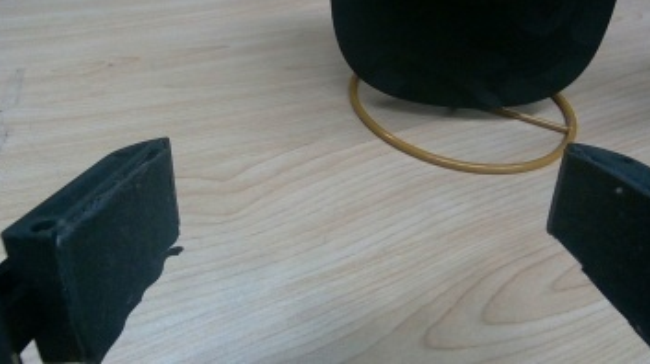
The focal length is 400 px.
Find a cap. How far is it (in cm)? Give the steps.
Pixel: (479, 13)
Edges: (332, 15), (610, 15)
Size in pixels = 610 - 332 = 278 px
Actual size ≈ 17.2 cm
Depth = focal length × actual size / size in pixels = 400 × 17.2 / 278 = 24.7 cm
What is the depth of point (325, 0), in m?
0.445
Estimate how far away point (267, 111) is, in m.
0.275
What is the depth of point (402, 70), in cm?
25.6
